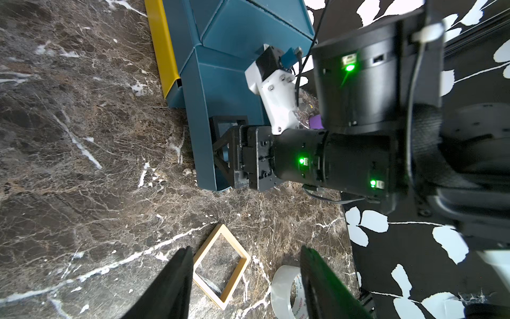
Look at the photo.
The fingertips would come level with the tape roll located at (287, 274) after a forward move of 17.3 cm.
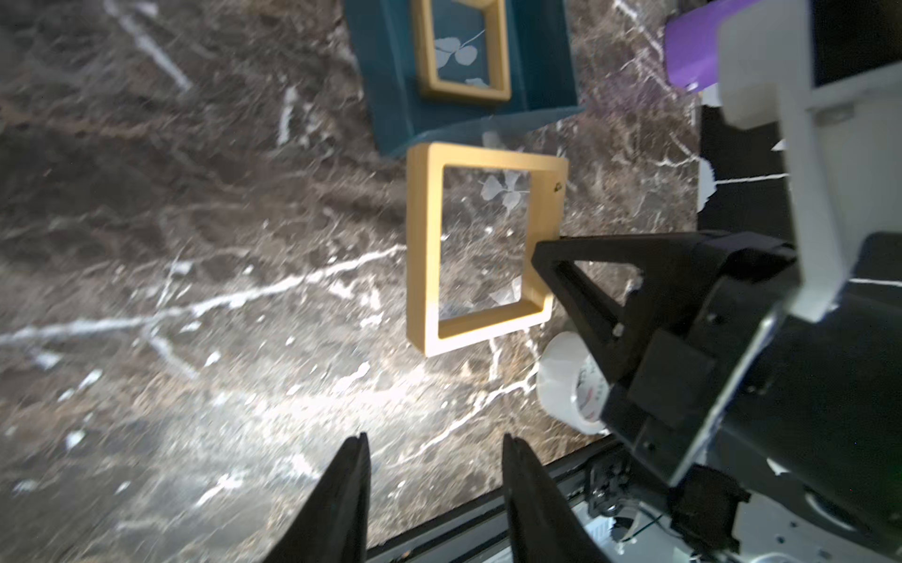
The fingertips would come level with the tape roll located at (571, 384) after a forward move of 18.6 cm.
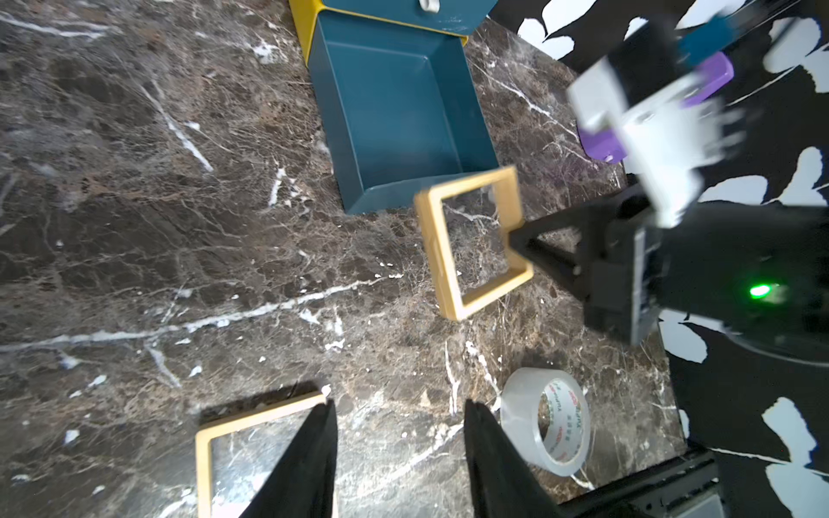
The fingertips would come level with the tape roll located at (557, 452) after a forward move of 13.7 cm.
